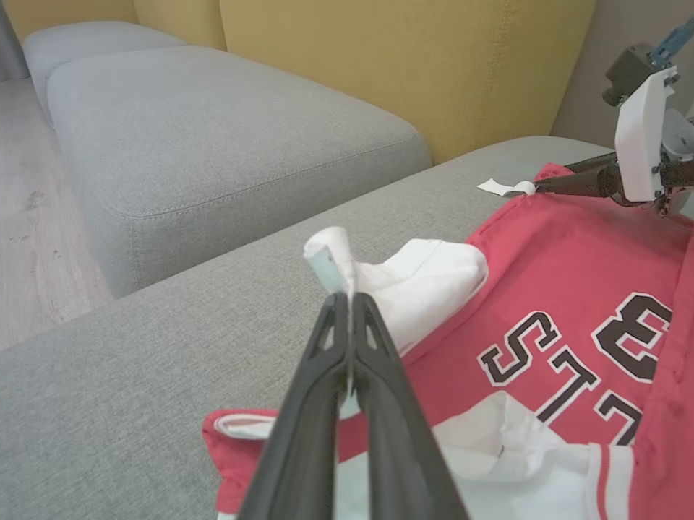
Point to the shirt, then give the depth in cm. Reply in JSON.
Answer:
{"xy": [572, 289], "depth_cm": 24.5}

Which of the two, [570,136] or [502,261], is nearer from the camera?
[502,261]

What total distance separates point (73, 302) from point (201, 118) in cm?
51.2

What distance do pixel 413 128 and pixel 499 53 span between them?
0.587 ft

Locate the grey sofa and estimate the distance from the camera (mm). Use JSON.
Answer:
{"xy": [103, 397], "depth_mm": 188}

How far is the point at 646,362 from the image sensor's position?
19.9 cm

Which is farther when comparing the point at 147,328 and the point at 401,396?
the point at 147,328

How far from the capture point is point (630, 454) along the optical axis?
14.6cm

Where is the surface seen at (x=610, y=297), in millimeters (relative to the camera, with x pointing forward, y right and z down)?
(240, 183, 26)

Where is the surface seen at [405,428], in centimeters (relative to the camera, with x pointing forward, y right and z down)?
(6.2, 1.0, 3.0)

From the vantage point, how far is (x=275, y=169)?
0.502m

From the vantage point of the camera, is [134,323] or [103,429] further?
[134,323]

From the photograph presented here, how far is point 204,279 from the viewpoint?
279 millimetres

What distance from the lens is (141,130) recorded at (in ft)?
1.827

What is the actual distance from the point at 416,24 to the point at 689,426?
27.70 inches

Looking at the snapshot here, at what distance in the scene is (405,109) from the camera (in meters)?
0.729

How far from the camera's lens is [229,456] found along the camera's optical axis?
15.5cm

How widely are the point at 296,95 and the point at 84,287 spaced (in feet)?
2.080

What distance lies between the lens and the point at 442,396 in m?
0.180
